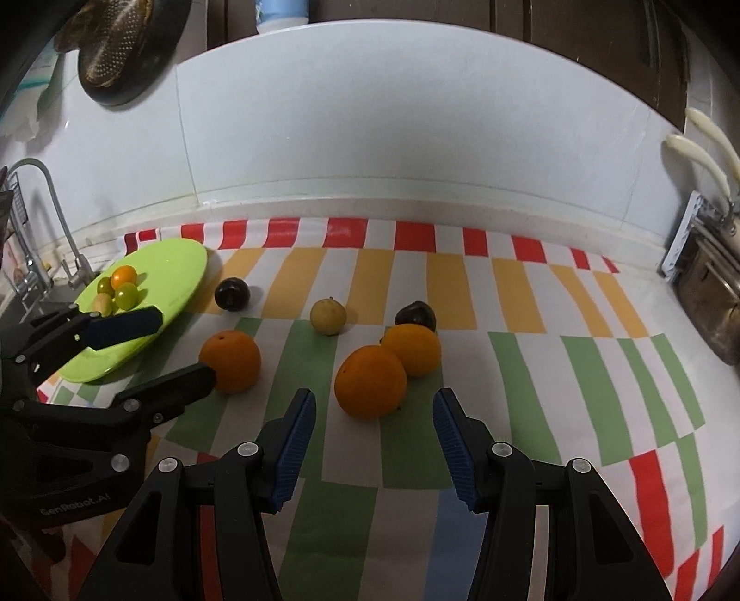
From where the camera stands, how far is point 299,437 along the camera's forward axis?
0.091 metres

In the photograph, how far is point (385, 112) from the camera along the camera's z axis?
0.753 ft

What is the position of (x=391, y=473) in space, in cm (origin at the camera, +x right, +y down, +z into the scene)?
(0.9, 8.0, 13.1)

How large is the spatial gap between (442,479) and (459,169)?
286 millimetres

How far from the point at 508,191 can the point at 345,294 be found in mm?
221

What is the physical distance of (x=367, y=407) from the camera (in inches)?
5.38

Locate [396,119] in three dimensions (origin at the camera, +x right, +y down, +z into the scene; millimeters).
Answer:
(22, -198, 235)

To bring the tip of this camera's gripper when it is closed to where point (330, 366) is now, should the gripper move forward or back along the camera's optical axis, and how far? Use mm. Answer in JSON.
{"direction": "forward", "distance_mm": 51}

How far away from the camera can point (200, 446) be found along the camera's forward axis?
133mm

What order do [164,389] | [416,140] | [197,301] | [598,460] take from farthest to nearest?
1. [416,140]
2. [197,301]
3. [598,460]
4. [164,389]

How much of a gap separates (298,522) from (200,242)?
331 mm

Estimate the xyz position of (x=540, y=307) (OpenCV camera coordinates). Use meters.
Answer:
(0.148, -0.009, 0.223)

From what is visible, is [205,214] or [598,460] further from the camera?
[205,214]

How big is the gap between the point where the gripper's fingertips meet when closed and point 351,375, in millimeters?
19

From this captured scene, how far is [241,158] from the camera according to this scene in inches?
10.39

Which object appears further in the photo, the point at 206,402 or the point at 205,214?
the point at 205,214

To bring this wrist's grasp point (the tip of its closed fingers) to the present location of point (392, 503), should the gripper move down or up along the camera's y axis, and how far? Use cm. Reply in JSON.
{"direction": "down", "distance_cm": 5.5}

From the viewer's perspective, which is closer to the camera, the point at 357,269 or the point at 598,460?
the point at 598,460

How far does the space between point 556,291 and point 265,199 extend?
0.331 m

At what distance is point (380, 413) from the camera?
0.138m

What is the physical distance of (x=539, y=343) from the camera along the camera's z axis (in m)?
0.193

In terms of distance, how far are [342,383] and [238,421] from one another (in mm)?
71

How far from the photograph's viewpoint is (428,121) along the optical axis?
234mm

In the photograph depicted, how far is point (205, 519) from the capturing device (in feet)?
0.334

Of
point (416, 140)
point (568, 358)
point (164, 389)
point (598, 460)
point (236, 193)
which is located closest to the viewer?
point (164, 389)

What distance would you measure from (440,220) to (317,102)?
0.605 feet

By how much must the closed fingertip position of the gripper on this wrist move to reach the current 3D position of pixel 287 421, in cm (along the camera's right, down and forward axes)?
(-3.1, -0.1, -3.8)
